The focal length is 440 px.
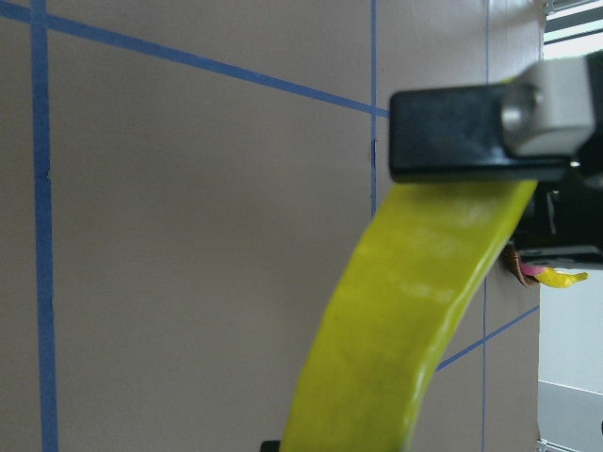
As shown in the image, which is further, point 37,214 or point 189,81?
point 189,81

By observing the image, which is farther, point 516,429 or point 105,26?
point 516,429

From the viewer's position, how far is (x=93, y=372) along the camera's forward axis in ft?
1.06

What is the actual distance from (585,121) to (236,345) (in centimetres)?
37.7

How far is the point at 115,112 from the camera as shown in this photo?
1.072ft

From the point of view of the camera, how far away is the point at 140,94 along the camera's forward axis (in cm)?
34.1

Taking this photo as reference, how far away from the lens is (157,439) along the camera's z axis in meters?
0.36

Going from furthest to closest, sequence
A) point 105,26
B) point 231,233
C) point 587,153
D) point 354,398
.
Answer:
point 231,233 → point 105,26 → point 354,398 → point 587,153

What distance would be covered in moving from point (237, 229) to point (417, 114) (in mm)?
323

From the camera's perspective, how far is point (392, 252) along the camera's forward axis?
12.8 centimetres

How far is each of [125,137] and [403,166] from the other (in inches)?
11.11

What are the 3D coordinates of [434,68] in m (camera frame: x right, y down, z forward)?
(0.211, -0.253, 0.691)

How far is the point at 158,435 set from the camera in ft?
1.19

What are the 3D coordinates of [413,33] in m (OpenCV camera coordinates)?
(0.163, -0.285, 0.639)

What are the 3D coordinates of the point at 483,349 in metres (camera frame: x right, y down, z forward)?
(0.370, 0.248, 0.887)

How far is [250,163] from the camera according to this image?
0.42 metres

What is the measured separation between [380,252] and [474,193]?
0.103ft

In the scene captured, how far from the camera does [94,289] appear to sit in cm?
32.0

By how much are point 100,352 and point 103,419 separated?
51 mm

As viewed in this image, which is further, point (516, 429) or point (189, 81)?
point (516, 429)

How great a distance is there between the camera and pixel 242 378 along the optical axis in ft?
1.40

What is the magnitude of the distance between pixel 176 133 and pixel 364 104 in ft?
0.91

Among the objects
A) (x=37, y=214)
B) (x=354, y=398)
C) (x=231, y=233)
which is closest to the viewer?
(x=354, y=398)
